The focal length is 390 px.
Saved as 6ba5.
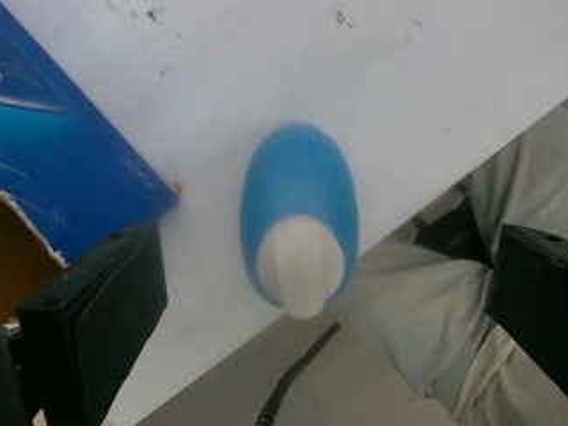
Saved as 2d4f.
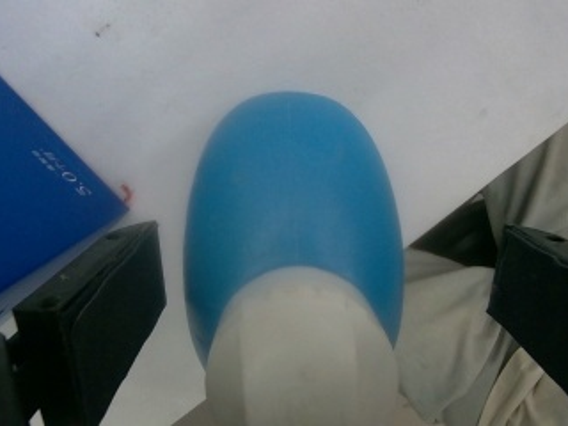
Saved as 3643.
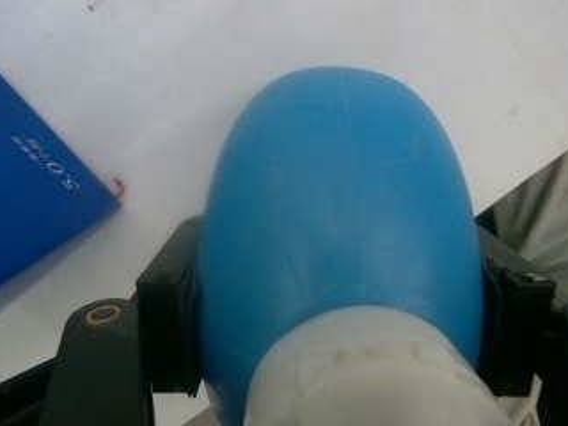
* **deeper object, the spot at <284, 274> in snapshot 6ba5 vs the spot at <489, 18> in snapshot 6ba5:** spot at <489, 18> in snapshot 6ba5
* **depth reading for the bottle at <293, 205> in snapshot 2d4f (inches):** 3
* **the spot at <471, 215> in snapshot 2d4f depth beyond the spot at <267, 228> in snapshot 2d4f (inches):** 16
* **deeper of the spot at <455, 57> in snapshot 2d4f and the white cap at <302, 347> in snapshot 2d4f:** spot at <455, 57> in snapshot 2d4f
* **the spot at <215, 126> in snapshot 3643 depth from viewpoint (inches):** 8
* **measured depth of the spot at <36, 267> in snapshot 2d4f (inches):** 6
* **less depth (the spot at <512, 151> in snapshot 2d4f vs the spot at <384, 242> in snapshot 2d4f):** spot at <384, 242> in snapshot 2d4f
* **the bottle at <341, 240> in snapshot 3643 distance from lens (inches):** 3
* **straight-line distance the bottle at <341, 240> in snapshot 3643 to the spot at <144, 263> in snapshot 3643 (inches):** 7
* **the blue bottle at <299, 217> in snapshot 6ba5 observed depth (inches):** 6
